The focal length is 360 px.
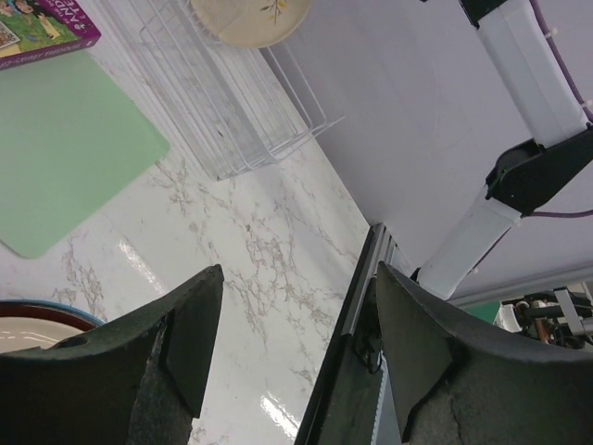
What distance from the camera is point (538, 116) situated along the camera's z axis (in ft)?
1.455

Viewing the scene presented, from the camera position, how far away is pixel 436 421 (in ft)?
0.261

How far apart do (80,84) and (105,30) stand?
10.3 cm

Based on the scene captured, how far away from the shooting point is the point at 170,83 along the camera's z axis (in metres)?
0.500

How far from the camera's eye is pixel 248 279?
48.9cm

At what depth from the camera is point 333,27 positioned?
743mm

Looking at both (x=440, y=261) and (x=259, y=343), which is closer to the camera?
(x=259, y=343)

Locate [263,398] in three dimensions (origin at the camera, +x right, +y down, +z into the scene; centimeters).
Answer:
(-4.6, 21.1, 43.7)

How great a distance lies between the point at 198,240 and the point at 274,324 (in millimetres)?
157

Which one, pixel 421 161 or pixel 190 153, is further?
pixel 421 161

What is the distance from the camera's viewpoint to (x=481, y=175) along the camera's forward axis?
79.4 centimetres

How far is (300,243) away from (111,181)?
1.040ft

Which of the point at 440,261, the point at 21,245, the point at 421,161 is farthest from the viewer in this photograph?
the point at 421,161

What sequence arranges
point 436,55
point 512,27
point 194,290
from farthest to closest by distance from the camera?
point 436,55
point 512,27
point 194,290

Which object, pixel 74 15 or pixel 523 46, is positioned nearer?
pixel 74 15

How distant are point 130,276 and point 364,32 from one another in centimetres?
64.5

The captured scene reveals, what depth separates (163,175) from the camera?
436mm

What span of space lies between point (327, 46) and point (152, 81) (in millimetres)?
427

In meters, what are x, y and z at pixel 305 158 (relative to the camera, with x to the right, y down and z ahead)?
(0.007, -0.131, 0.735)

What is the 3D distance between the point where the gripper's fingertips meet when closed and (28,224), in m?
0.277

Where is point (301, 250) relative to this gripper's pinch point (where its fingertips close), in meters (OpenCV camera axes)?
(0.001, 0.026, 0.460)

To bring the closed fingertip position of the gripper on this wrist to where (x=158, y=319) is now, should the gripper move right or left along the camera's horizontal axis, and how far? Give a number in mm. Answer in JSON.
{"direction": "left", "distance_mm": 33}

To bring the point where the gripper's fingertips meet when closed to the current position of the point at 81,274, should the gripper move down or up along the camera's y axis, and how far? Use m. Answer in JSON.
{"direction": "down", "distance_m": 0.027}

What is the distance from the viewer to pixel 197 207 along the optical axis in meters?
0.462

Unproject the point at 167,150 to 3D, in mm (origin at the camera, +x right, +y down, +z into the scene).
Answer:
(-168, -92, 453)

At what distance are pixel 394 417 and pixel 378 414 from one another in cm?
5.8

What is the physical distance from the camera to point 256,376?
1.443 feet
